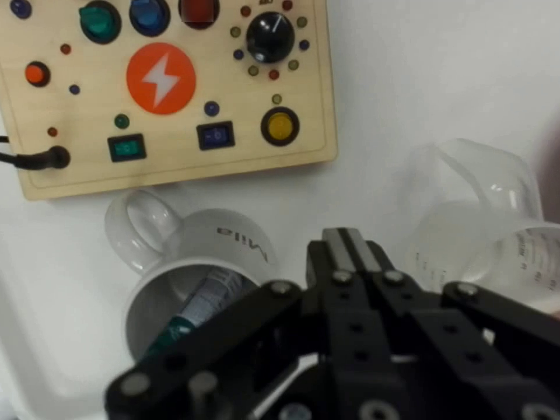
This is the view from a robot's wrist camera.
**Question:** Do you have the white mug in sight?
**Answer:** Yes

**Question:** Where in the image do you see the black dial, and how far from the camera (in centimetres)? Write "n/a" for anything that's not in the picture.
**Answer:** (x=269, y=37), 23.3 centimetres

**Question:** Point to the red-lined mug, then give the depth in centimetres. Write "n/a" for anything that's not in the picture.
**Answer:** n/a

